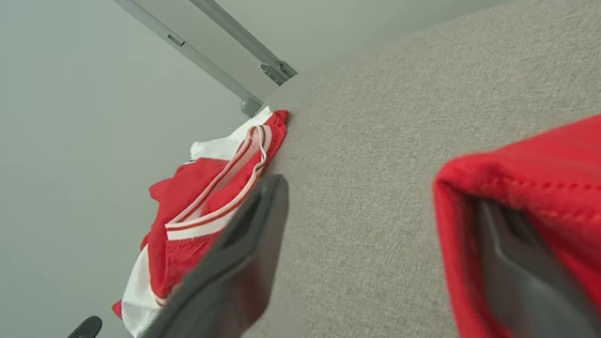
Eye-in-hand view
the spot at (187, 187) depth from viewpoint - 49cm
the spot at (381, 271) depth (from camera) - 28cm
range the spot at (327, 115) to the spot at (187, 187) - 16cm
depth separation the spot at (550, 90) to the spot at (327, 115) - 21cm
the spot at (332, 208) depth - 36cm
